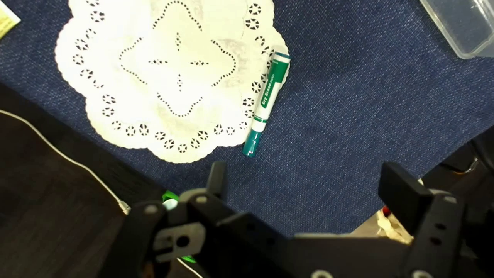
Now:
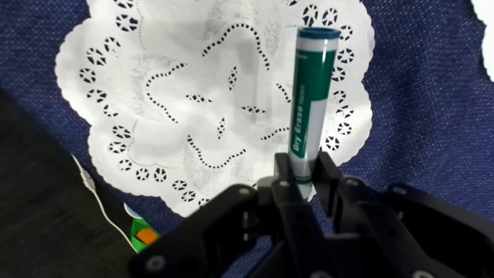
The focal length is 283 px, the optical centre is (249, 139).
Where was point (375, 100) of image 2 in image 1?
[289, 35]
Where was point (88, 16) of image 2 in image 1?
[72, 16]
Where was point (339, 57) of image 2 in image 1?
[250, 11]
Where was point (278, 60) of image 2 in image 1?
[207, 22]
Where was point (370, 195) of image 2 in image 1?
on the gripper
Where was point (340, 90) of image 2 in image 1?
[259, 36]
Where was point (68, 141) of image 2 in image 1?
[71, 111]
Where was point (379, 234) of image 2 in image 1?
on the gripper
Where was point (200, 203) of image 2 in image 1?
[179, 148]
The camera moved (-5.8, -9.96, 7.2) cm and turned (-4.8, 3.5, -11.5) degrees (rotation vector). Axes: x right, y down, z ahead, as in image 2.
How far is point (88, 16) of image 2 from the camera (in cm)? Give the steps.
In image 1: (72, 16)
Lens distortion: small
Without the rotation = (72, 16) rotated by (4.8, -3.5, 11.5) degrees = (71, -57)
Shift in y = -57 - 16 = -73 px
Pixels from centre = -57 - 139 = -196 px
Depth = (focal length * move down - pixels from centre * move ahead) / shift = (283 * (-9.96) - (-196) * 7.2) / (-73) = (-2818.68 - (-1411.2)) / (-73) = -1407.48 / (-73) = 19.3 cm
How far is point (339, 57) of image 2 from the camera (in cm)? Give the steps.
In image 1: (250, 11)
Lens distortion: small
Without the rotation = (250, 11) rotated by (4.8, -3.5, 11.5) degrees = (262, -17)
Shift in x = 262 - 339 = -77 px
Pixels from centre = 262 - 249 = 13 px
Depth = (focal length * move right - pixels from centre * move ahead) / shift = (283 * (-5.8) - 13 * 7.2) / (-77) = (-1641.4 - 93.6) / (-77) = -1735 / (-77) = 22.5 cm
